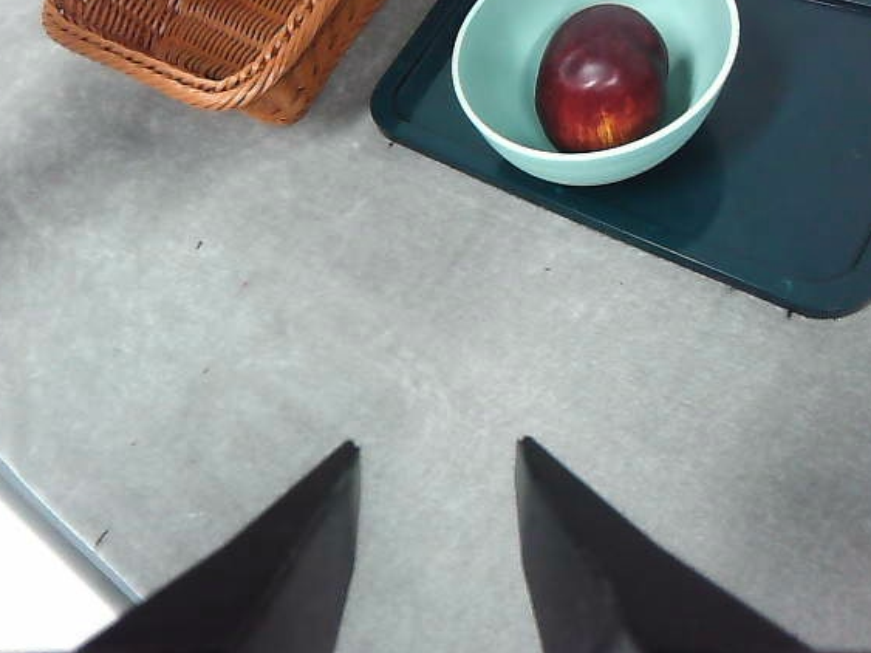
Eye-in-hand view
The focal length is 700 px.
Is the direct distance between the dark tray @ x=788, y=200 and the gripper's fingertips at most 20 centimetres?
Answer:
nope
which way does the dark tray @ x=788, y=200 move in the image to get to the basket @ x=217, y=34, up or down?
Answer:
up
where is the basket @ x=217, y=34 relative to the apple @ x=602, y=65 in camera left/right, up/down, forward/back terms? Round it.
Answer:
left 21 centimetres, up 7 centimetres, forward 15 centimetres
